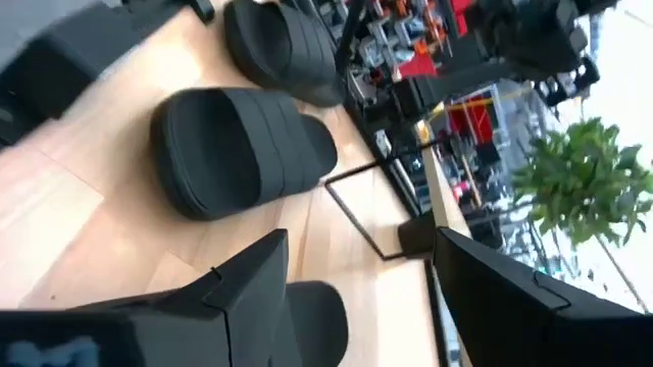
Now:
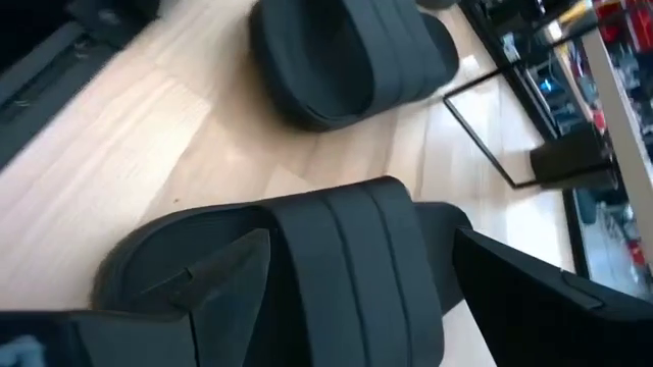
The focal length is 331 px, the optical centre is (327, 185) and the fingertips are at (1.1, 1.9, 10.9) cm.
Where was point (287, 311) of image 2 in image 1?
out of view
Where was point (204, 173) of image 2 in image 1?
[87, 267]
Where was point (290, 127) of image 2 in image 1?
[182, 218]
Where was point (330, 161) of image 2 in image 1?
[217, 248]
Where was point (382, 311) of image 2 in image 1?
out of view
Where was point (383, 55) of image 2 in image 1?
[269, 159]
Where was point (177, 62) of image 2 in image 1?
[73, 157]
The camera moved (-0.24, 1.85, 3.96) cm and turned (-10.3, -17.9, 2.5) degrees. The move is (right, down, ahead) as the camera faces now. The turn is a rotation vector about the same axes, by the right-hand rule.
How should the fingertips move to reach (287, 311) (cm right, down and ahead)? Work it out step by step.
Match in image 1: out of view, so can't triangulate
Depth ≈ 12.5 cm
Right of the camera = (x − centre x) × depth ÷ focal length = (287 − 327) × 12.5 ÷ 331 = -1.5 cm
Down from the camera = (y − centre y) × depth ÷ focal length = (311 − 185) × 12.5 ÷ 331 = 4.8 cm
Offset = (right, down, depth) − fingertips = (-1.5, 4.8, 12.5) − (1.1, 1.9, 10.9) = (-2.6, 2.9, 1.6) cm
Is that point where the fingertips would close? no
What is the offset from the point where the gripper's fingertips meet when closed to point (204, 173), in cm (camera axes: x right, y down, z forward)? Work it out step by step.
Match in image 1: (87, 267)
Lens distortion: small
With the camera's turn undone = (87, 267) rotated by (10.3, 17.9, -2.5) degrees = (225, 205)
Parallax in y = 205 − 173 = 32 px
Pixels from centre = 205 − 185 = 20 px
Depth = (focal length × move down − pixels from centre × move ahead) ÷ parallax = (331 × 1.85 − 20 × 3.96) ÷ 32 = (612.35 − 79.2) ÷ 32 = 533.15 ÷ 32 = 16.7 cm
Right of the camera = (x − centre x) × depth ÷ focal length = (204 − 327) × 16.7 ÷ 331 = -6.2 cm
Down from the camera = (y − centre y) × depth ÷ focal length = (173 − 185) × 16.7 ÷ 331 = -0.6 cm
Offset = (right, down, depth) − fingertips = (-6.2, -0.6, 16.7) − (1.1, 1.9, 10.9) = (-7.3, -2.5, 5.8) cm
Is that point where the fingertips would close? no
